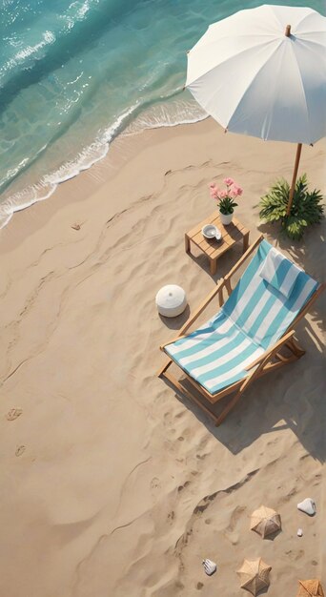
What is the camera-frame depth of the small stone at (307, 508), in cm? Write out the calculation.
Opposite edges: (297, 507), (316, 507)
Actual size parallel to the image plane ≈ 18.2 cm
Size in pixels = 316 - 297 = 19 px
Focal length ≈ 530 px
Distance = focal length · actual size / size in pixels = 530 · 18.2 / 19 = 507.7 cm
